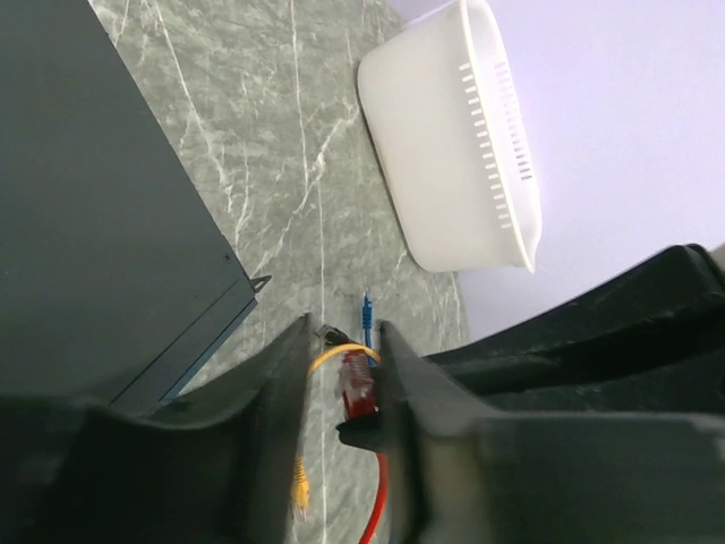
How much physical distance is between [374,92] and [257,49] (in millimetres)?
176

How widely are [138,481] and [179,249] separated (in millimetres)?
199

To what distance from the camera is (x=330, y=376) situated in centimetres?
39.4

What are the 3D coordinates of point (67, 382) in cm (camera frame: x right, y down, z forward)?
(-11.3, 4.1, 16.9)

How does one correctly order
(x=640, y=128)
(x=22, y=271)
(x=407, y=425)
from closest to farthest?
(x=407, y=425)
(x=22, y=271)
(x=640, y=128)

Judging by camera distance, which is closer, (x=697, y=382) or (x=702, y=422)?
(x=702, y=422)

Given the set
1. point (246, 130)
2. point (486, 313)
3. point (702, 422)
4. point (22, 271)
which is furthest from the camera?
point (486, 313)

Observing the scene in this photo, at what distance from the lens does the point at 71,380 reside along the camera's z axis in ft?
0.559

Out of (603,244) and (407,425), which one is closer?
(407,425)

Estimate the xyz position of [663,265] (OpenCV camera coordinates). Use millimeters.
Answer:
(94, -3, 136)

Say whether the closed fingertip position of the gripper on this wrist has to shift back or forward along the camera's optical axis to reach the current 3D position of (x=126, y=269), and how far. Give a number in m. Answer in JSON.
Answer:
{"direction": "forward", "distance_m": 0.048}

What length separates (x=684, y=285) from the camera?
0.422 feet

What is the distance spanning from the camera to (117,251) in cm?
19.5

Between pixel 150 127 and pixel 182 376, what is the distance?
4.92 inches

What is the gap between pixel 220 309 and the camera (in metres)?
0.240

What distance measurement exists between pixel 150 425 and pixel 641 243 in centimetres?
77.7

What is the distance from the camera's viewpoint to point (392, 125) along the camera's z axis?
519 millimetres

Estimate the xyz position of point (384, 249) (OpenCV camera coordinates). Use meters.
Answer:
(0.028, -0.030, 0.530)

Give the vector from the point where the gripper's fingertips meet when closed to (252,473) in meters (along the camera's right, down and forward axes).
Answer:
(-0.011, 0.013, -0.080)

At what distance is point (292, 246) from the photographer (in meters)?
0.378

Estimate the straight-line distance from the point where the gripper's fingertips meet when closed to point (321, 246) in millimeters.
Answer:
271

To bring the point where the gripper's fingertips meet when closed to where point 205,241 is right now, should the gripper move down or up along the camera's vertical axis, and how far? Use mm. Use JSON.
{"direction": "up", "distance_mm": 35}

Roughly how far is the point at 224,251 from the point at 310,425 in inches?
6.96

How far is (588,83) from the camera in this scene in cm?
66.8

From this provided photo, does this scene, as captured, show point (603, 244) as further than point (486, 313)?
No

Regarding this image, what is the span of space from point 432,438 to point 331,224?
0.401 meters

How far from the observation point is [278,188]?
37.2 cm
